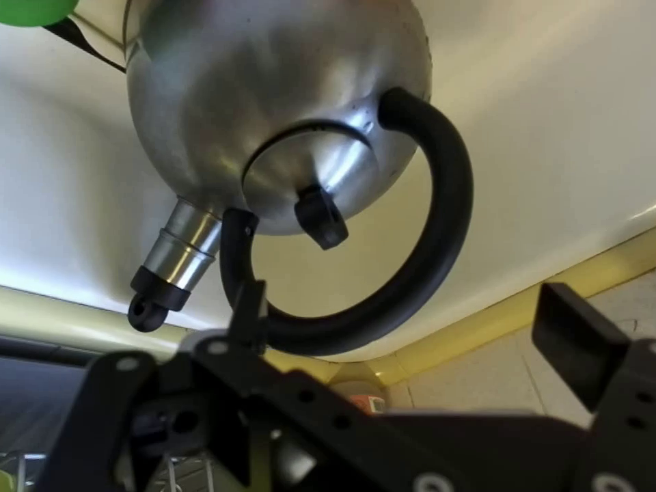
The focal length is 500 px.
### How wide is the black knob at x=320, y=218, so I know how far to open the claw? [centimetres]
2.2 cm

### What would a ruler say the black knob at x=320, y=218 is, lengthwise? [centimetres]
3.5 cm

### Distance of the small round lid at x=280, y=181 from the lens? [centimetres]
26.3 cm

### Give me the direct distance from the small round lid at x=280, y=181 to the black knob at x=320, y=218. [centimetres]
3.0 cm

